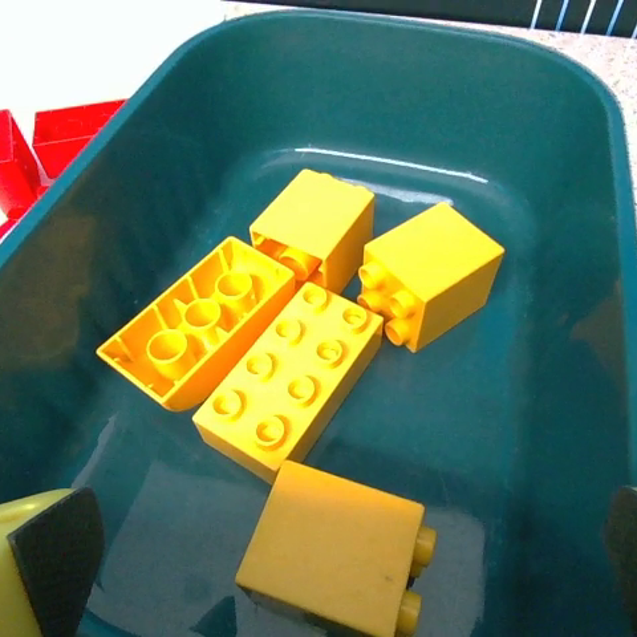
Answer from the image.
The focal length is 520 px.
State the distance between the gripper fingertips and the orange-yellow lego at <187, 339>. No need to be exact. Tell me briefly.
Estimated at 10 centimetres.
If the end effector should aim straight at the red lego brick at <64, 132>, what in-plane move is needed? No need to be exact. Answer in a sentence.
Correction is 14 centimetres to the left and 5 centimetres up.
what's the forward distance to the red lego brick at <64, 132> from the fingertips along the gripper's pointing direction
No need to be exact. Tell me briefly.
Roughly 20 centimetres ahead of the tips.
